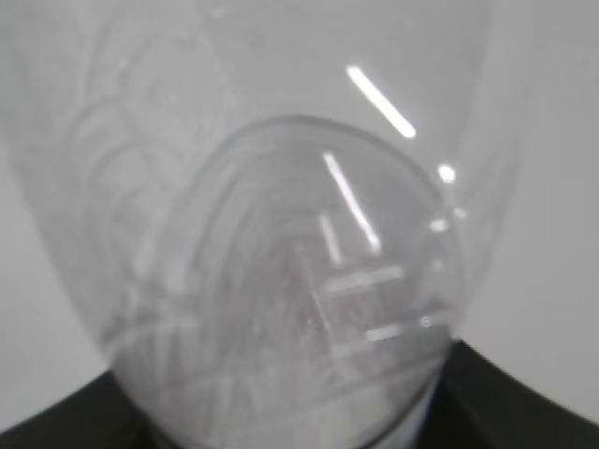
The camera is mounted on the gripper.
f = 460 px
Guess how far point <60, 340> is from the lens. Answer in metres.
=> Roughly 0.31m.
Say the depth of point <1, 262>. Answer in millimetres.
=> Roughly 278mm.
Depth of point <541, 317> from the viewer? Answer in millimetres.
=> Roughly 329mm.
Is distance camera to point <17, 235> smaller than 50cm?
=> Yes.
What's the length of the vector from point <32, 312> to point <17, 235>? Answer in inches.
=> Roughly 2in.
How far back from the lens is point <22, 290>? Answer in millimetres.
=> Roughly 289mm.
